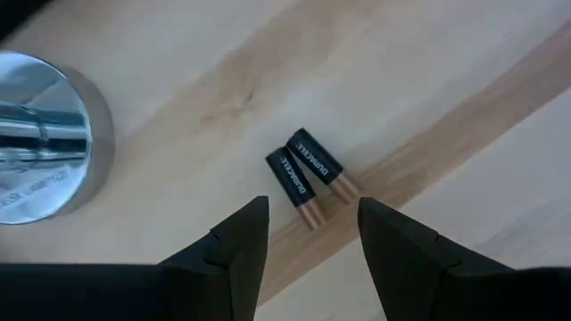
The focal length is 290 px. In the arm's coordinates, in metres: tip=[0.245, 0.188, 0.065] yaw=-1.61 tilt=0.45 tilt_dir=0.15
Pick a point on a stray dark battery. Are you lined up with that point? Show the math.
Stray dark battery: pixel (288, 173)
Spot straight below the gripper: (315, 206)
Error right in the picture ≈ -0.015 m
Error up in the picture ≈ 0.018 m
Picture right, in the arm's axes = (cos(yaw), sin(yaw)) = (cos(-1.61), sin(-1.61)) = (-0.039, -0.999)
Picture up, in the arm's axes = (-sin(yaw), cos(yaw)) = (0.999, -0.039)
Move = error right * picture right + error up * picture up = -0.015 * (-0.039, -0.999) + 0.018 * (0.999, -0.039) = (0.019, 0.014) m
New position = tip + move = (0.245, 0.188) + (0.019, 0.014) = (0.264, 0.202) m
Distance to move = sqrt(0.019^2 + 0.014^2) = 0.024 m
Lined up (within 0.02 m)? 0.024 >= 0.02, so no
